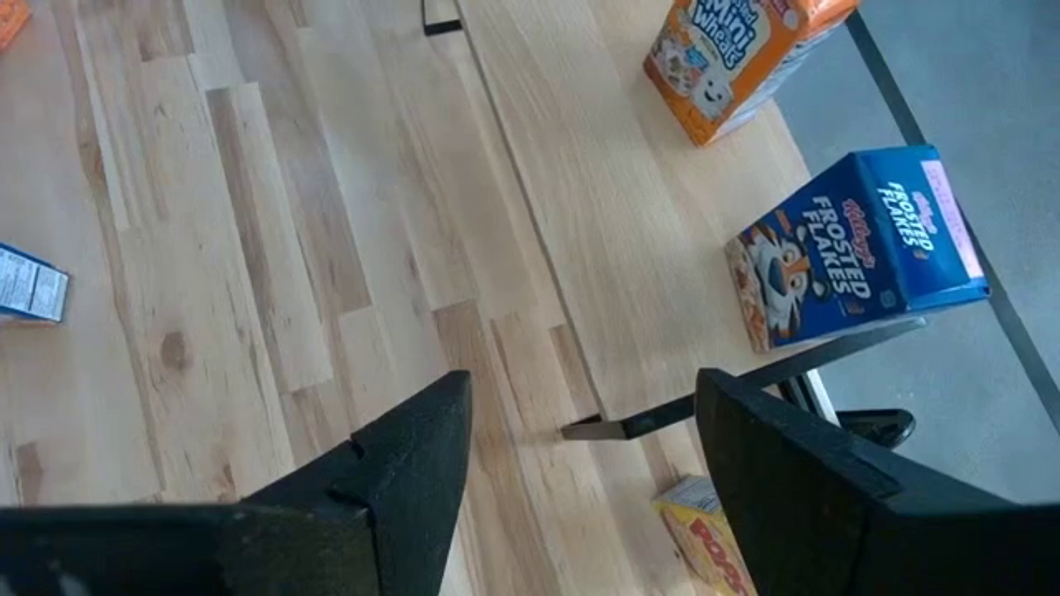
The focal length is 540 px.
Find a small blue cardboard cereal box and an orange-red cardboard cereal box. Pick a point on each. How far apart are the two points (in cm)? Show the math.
Small blue cardboard cereal box: at (855, 257), depth ~ 24.0 cm
Orange-red cardboard cereal box: at (734, 43), depth ~ 29.2 cm
Offset across the image ~ 12.6 cm
Depth offset = 29.2 - 24.0 = 5.2 cm
Total distance = sqrt(offset across the image**2 + depth offset**2) = sqrt(12.6**2 + 5.2**2) = 13.6 cm
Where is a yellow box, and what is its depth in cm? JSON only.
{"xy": [686, 505], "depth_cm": 38.4}
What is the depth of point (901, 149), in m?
0.234
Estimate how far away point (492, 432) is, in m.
0.439
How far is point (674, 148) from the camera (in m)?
0.358
